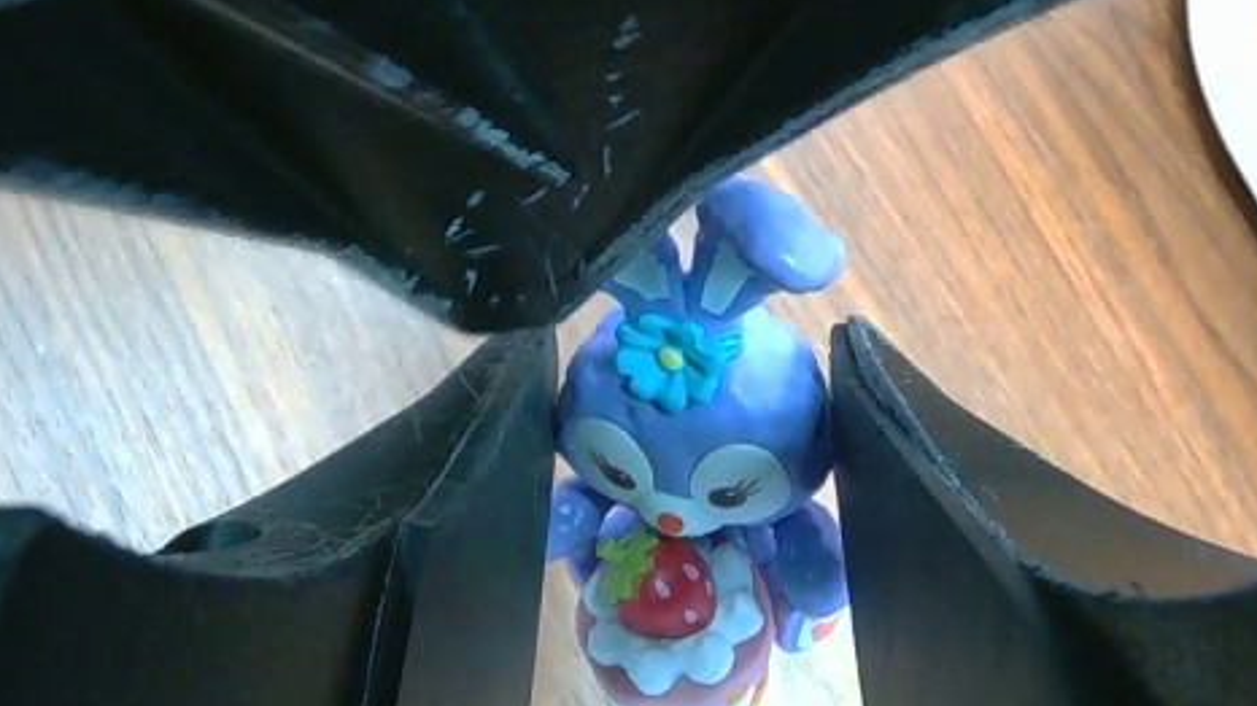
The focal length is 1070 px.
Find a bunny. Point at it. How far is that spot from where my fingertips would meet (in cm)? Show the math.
Where the fingertips would meet: at (693, 338), depth ≈ 14.9 cm
Bunny: at (691, 408), depth ≈ 12.3 cm
Ahead = object depth - fingertip depth = 12.3 - 14.9 = -2.6 cm
Right of the fingertips ≈ 0.0 cm
Down from the fingertips ≈ 0.5 cm
Total distance = sqrt(ahead^2 + right^2 + down^2) = sqrt((-2.6)^2 + 0.0^2 + 0.5^2) = 2.6 cm
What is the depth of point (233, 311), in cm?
25.3
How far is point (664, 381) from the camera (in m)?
0.123
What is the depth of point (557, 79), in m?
0.072
